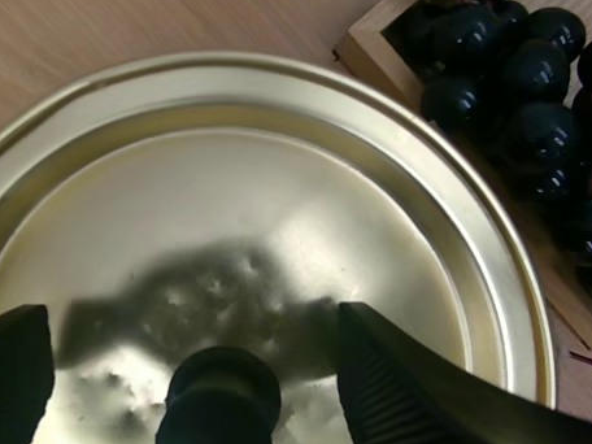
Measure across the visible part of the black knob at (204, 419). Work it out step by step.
Physical span ≈ 2.3 cm
Endpoints: (165, 409), (272, 437)
Span in the image = sqrt((272 - 165)^2 + (437 - 409)^2) = 111 px
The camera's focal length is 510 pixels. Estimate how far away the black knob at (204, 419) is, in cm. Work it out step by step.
Depth = focal length * physical span / span in the image = 510 * 2.3 / 111 = 10.6 cm
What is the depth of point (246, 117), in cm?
13.1
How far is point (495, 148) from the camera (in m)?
0.151
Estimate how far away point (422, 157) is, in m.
0.129
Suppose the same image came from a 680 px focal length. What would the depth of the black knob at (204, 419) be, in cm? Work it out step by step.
Depth = focal length * physical span / span in the image = 680 * 2.3 / 111 = 14.1 cm
